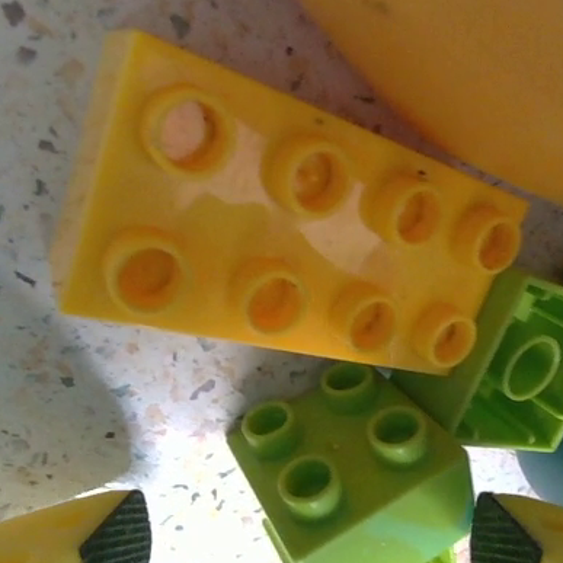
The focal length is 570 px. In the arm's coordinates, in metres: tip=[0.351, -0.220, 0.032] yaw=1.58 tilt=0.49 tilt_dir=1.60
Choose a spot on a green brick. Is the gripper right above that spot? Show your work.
Green brick: at (346, 493)
Where the gripper would land: (310, 521)
Offset right in the picture ≈ 0.003 m
Offset up in the picture ≈ 0.009 m
Picture right, in the arm's axes = (cos(yaw), sin(yaw)) = (cos(1.58), sin(1.58)) = (-0.009, 1.000)
Picture up, in the arm's axes = (-sin(yaw), cos(yaw)) = (-1.000, -0.009)
Move = offset right × picture right + offset up × picture up = 0.003 × (-0.009, 1.000) + 0.009 × (-1.000, -0.009) = (-0.009, 0.003) m
Goal = tip + move = (0.351, -0.220) + (-0.009, 0.003) = (0.342, -0.217) m
Distance to move = √((-0.009)² + 0.003²) = 0.009 m
Lined up (within 0.02 m)? 0.009 < 0.02, so yes
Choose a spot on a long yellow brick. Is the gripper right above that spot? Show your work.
Long yellow brick: at (290, 264)
Where the gripper would land: (310, 521)
Offset right in the picture ≈ -0.003 m
Offset up in the picture ≈ 0.045 m
Picture right, in the arm's axes = (cos(yaw), sin(yaw)) = (cos(1.58), sin(1.58)) = (-0.009, 1.000)
Picture up, in the arm's axes = (-sin(yaw), cos(yaw)) = (-1.000, -0.009)
Move = offset right × picture right + offset up × picture up = -0.003 × (-0.009, 1.000) + 0.045 × (-1.000, -0.009) = (-0.045, -0.003) m
Goal = tip + move = (0.351, -0.220) + (-0.045, -0.003) = (0.306, -0.223) m
Distance to move = √((-0.045)² + (-0.003)²) = 0.045 m
Lined up (within 0.02 m)? 0.045 ≥ 0.02, so no
